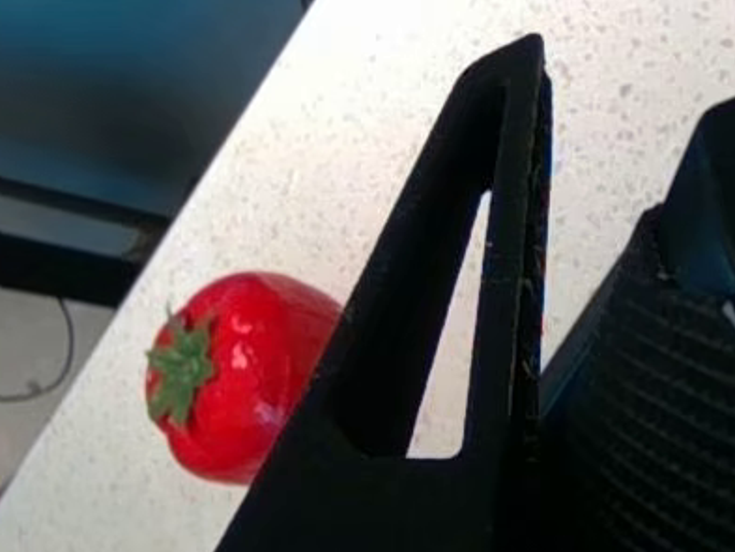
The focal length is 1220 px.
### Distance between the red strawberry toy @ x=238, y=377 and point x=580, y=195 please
approx. 13.4 cm

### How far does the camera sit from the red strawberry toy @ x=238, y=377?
approx. 44.3 cm

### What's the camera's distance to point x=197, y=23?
approx. 190.3 cm

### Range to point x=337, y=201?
approx. 51.6 cm

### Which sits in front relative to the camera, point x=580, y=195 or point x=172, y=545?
point x=580, y=195

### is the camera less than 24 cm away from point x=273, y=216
no

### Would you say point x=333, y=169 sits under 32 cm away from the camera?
no

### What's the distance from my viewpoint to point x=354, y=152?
approx. 51.5 cm

